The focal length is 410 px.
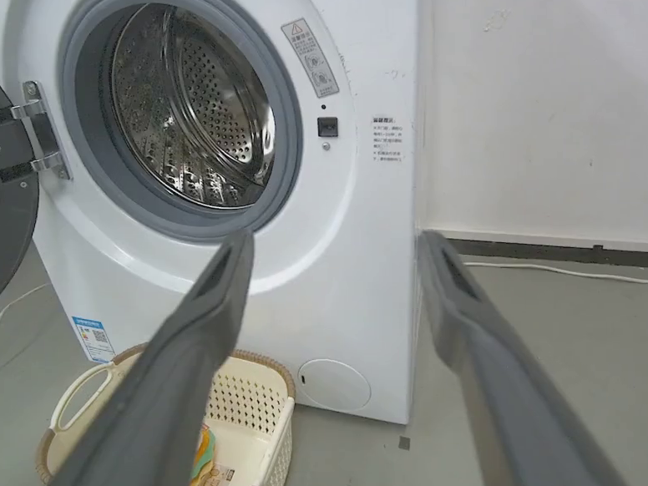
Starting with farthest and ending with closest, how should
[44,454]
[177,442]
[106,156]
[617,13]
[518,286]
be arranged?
[518,286]
[617,13]
[106,156]
[44,454]
[177,442]

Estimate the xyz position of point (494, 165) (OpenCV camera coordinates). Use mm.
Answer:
(387, -177, 919)

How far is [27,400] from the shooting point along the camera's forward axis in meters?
0.768

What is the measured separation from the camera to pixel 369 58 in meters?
0.378

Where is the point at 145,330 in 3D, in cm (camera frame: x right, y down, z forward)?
(-29.6, 14.4, 68.6)

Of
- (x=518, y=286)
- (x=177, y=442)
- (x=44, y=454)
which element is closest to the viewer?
(x=177, y=442)

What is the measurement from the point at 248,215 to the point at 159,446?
47.7 centimetres

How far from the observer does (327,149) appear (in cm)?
45.6

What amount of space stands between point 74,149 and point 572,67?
0.896 m

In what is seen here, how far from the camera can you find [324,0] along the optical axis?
36.3 cm

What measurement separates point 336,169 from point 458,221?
63.5 cm

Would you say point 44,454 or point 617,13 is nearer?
point 44,454

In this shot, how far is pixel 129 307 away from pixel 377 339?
1.331 feet

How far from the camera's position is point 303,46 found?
1.330ft

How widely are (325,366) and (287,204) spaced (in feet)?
0.832

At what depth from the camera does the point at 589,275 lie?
0.940 metres

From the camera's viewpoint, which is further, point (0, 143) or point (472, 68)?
point (472, 68)

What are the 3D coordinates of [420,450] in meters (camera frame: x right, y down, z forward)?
(0.145, 0.311, 0.631)

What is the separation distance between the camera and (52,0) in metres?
0.464

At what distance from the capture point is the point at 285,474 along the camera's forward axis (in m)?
0.564

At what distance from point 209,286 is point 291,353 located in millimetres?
545

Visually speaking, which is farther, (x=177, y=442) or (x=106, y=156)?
(x=106, y=156)

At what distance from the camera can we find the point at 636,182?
2.808 ft
